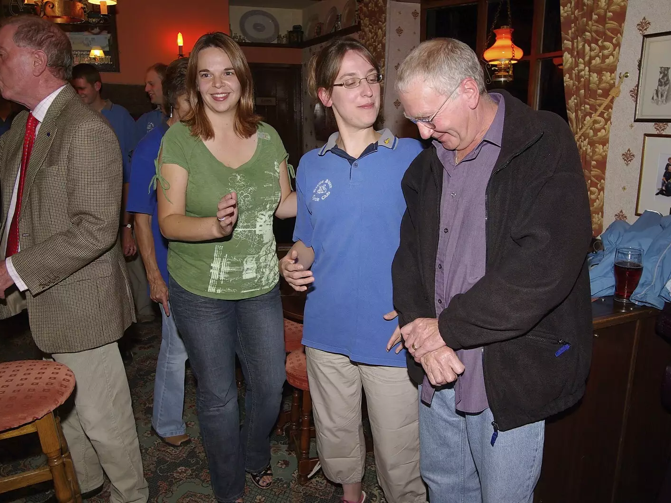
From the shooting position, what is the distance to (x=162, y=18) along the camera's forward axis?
615cm

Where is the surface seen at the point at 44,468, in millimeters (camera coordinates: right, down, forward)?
(-999, 746, 1852)

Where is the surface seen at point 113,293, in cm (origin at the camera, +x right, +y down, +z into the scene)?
(-79, 15, 193)

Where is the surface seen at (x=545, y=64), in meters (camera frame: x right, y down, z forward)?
(1.51, -1.35, 3.80)

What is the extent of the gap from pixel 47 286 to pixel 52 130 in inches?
20.4

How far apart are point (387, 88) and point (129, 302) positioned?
12.3 ft

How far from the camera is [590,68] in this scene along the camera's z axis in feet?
8.95

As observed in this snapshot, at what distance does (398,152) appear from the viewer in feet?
5.65

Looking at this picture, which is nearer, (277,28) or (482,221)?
(482,221)

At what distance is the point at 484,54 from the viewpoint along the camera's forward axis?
3879 mm

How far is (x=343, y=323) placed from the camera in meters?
1.78

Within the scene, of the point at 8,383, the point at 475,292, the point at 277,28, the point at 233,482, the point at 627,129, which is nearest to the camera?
the point at 475,292

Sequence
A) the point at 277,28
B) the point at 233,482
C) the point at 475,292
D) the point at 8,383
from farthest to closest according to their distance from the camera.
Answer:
1. the point at 277,28
2. the point at 233,482
3. the point at 8,383
4. the point at 475,292

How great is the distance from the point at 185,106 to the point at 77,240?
2.43ft

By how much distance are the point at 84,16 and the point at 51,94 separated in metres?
2.94

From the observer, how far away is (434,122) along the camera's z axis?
1.34m

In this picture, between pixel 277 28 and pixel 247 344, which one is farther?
pixel 277 28

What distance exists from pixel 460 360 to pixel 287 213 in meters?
0.93

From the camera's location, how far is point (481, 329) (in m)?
1.26

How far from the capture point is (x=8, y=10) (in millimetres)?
5701

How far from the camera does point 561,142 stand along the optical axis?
1.24 metres

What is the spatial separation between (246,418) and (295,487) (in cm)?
45

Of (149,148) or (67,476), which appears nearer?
(67,476)
